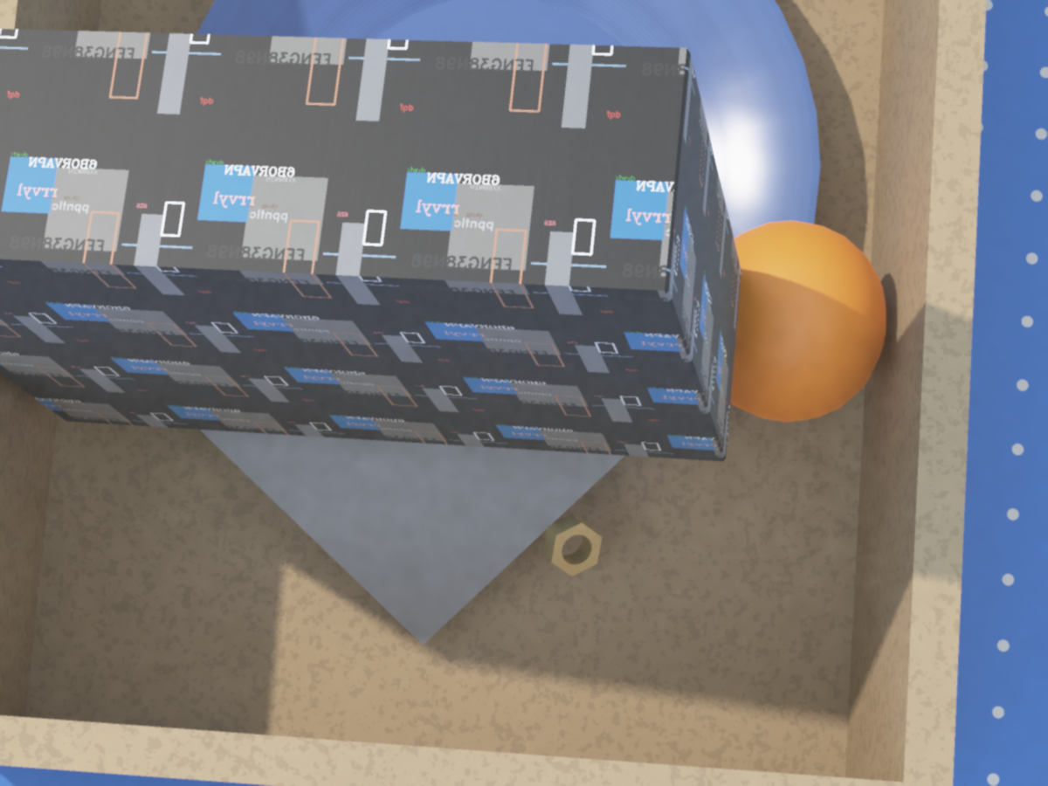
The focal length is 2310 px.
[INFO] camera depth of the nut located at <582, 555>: 75.2 cm
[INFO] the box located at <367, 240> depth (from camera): 55.5 cm
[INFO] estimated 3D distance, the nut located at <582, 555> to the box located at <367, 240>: 22.3 cm
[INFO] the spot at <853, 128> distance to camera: 79.9 cm
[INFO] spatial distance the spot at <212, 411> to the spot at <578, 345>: 15.6 cm
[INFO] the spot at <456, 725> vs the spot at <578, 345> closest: the spot at <578, 345>
